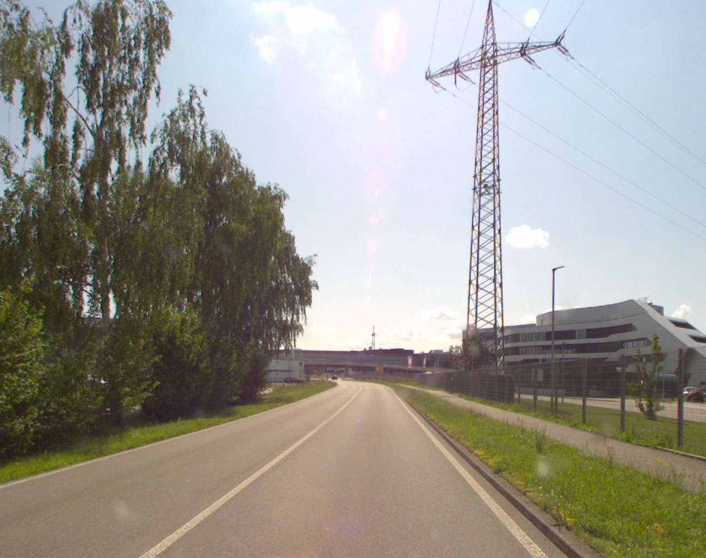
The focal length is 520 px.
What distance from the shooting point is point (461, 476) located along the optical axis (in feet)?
24.2

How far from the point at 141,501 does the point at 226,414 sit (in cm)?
1462

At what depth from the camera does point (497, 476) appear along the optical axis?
6.92 m

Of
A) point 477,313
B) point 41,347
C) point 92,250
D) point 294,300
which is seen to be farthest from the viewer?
point 477,313

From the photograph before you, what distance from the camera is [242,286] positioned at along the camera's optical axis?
26.2m

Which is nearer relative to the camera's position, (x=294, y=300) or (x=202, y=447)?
(x=202, y=447)

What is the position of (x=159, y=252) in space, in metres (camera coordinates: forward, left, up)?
(15.90, 5.73, 0.72)

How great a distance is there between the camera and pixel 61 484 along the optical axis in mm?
7226

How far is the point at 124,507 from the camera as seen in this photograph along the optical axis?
5.90m

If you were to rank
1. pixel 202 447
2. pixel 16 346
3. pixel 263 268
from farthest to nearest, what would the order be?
pixel 263 268 > pixel 202 447 > pixel 16 346

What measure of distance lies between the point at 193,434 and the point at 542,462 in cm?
983

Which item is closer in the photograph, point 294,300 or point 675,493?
point 675,493

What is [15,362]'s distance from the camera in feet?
32.6

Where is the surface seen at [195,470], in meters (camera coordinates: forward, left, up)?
(8.20, 2.59, -3.09)

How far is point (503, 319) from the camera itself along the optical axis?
62837mm

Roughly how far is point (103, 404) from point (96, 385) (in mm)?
595

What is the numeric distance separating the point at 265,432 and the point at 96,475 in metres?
6.62

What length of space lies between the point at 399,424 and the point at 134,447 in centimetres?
782

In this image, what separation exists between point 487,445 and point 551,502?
4.38m

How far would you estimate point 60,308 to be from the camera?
1456 centimetres

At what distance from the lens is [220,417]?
18.8 m

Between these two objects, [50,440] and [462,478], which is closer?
[462,478]

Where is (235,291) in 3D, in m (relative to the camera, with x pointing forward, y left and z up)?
(29.22, 6.51, -0.77)
